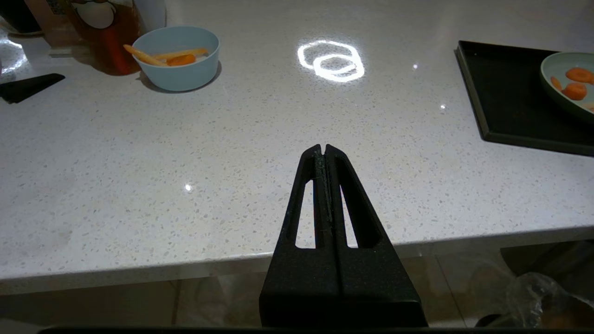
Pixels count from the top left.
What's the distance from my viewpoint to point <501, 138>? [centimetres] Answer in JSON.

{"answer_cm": 35.0}

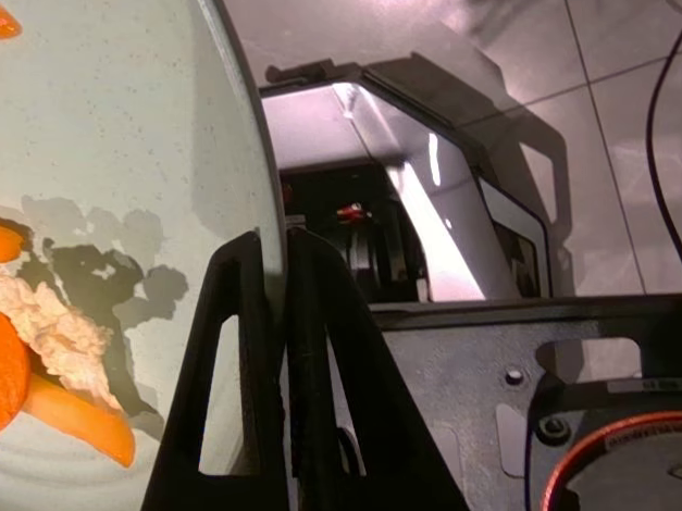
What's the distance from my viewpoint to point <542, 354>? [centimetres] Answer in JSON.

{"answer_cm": 31.1}

